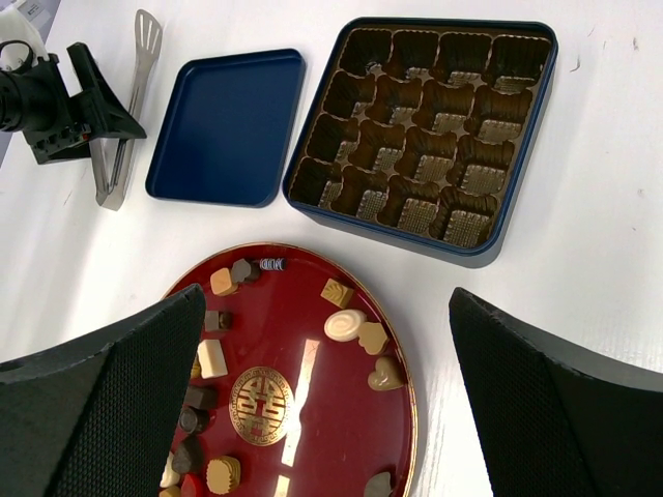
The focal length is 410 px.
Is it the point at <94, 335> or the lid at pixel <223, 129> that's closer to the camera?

the point at <94, 335>

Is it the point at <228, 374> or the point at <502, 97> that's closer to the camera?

the point at <502, 97>

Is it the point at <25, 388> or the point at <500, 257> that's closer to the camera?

the point at <25, 388>

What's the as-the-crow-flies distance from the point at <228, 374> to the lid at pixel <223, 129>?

about 27.8 cm

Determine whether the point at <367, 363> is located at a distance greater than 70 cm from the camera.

no

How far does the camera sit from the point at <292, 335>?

about 37.9 cm

